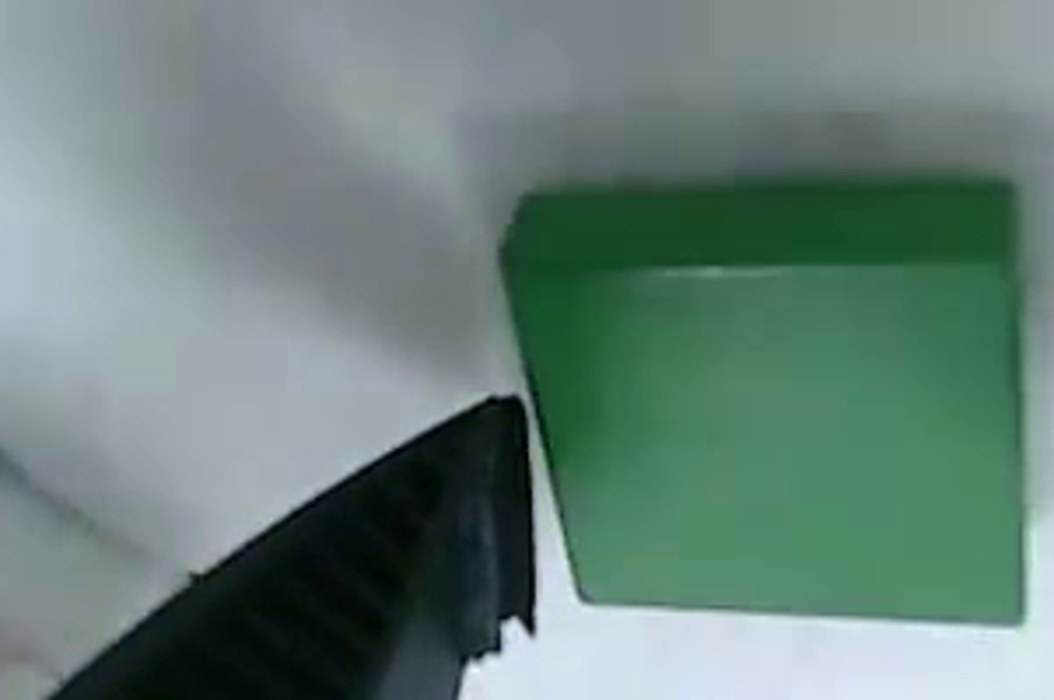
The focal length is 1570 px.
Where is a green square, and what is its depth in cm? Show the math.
Location: (779, 397)
Edges: (534, 400), (1024, 400)
Size in pixels = 1024 − 534 = 490 px
Real size ≈ 3.5 cm
Depth = focal length × real size ÷ size in pixels = 1570 × 3.5 ÷ 490 = 11.2 cm
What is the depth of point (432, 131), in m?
0.12
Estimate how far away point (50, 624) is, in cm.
13.7
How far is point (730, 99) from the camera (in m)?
0.11
